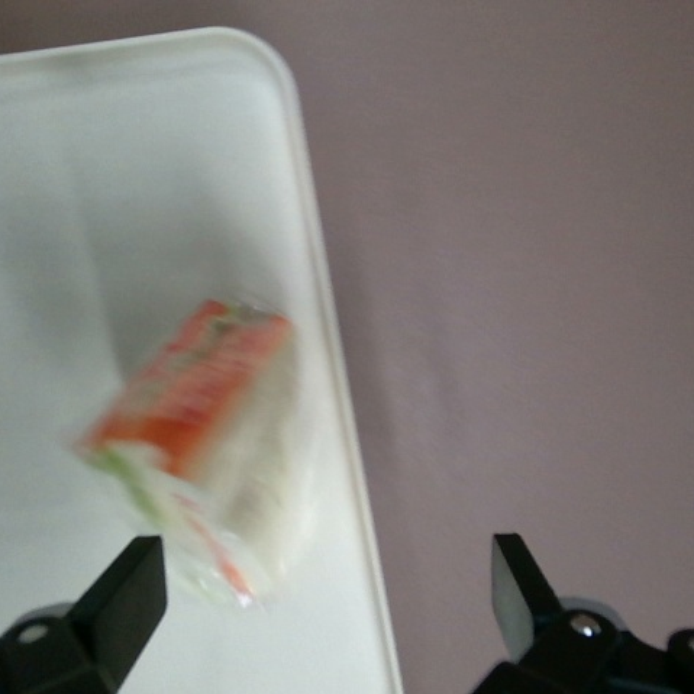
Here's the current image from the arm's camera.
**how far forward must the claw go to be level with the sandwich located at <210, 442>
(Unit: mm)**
37

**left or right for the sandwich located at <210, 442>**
left

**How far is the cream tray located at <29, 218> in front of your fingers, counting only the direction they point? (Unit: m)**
0.120

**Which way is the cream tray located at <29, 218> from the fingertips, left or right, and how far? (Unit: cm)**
left 15.1

